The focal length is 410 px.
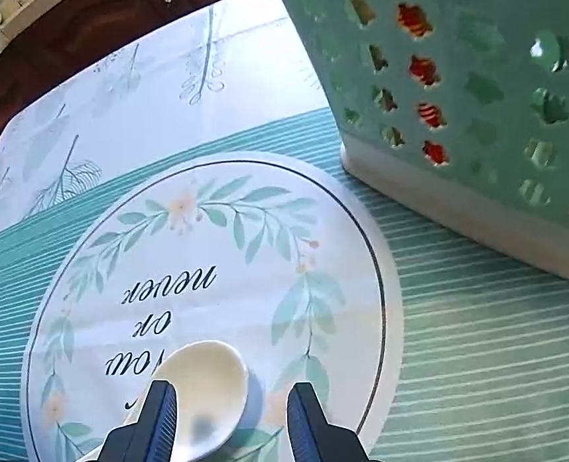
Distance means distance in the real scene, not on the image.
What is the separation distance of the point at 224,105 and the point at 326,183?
0.112 meters

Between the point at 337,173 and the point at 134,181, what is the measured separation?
0.135 metres

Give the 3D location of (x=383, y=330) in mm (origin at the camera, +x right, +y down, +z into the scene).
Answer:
(37, 35, 144)

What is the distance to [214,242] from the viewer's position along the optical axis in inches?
7.79

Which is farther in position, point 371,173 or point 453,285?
point 371,173

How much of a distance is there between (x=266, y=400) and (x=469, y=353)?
0.075 m

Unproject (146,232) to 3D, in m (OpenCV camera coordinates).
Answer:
(-0.076, 0.000, 0.221)

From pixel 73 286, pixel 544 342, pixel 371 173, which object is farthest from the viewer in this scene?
pixel 73 286

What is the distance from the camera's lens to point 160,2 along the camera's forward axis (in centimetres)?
72.6

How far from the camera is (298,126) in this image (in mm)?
227

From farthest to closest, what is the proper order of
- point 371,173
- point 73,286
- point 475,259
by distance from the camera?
point 73,286 → point 371,173 → point 475,259

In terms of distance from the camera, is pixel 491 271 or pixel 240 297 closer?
pixel 491 271

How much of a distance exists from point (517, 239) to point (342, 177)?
0.284ft

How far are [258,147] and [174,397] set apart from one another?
150mm

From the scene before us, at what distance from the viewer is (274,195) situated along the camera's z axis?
0.202 meters

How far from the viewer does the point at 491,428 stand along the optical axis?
11.0cm

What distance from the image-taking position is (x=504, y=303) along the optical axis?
0.437 ft

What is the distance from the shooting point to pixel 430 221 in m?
0.163

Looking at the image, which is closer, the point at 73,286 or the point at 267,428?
the point at 267,428

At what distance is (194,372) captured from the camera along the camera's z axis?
0.502 ft

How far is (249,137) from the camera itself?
236 millimetres

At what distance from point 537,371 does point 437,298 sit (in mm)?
46

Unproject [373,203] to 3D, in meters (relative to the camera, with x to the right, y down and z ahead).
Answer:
(0.039, -0.013, 0.179)
